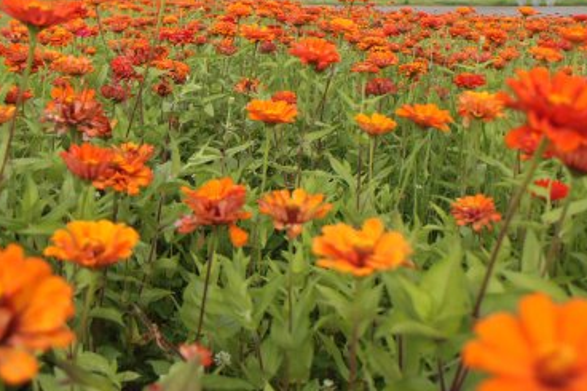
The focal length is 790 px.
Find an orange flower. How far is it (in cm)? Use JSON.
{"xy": [567, 369], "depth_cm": 28.2}
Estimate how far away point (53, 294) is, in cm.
31.9
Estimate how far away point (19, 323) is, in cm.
31.8
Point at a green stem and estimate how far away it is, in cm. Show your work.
Position in the image: (206, 284)
Opposite edges: (196, 340), (214, 233)
Span in pixels = √((214 - 196)² + (340 - 233)²) = 109 px
Real span ≈ 7.0 cm
Depth = focal length × real span / span in pixels = 790 × 7.0 / 109 = 50.7 cm
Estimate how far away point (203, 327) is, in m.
0.578
